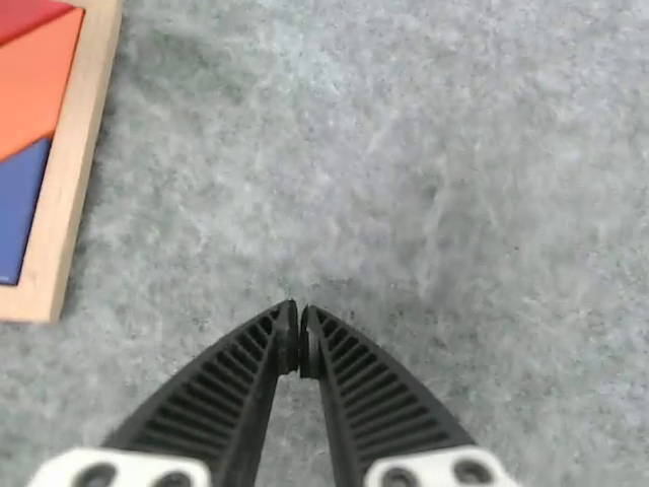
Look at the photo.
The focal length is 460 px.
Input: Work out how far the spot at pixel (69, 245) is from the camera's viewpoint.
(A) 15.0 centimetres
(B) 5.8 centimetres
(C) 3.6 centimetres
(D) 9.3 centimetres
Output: (A) 15.0 centimetres
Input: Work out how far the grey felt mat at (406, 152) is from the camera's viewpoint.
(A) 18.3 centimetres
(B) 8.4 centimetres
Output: (A) 18.3 centimetres
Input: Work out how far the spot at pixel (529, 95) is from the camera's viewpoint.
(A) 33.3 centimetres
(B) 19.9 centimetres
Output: (B) 19.9 centimetres
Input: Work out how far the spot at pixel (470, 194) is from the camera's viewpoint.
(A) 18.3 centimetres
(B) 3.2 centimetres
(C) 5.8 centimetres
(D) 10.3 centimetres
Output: (A) 18.3 centimetres
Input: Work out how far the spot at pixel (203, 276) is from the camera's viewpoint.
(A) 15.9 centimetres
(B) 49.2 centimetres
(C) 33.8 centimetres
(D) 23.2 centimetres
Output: (A) 15.9 centimetres
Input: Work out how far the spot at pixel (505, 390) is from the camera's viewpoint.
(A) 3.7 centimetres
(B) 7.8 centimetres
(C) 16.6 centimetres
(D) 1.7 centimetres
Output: (C) 16.6 centimetres
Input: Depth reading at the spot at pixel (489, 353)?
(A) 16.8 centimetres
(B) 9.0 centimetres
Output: (A) 16.8 centimetres
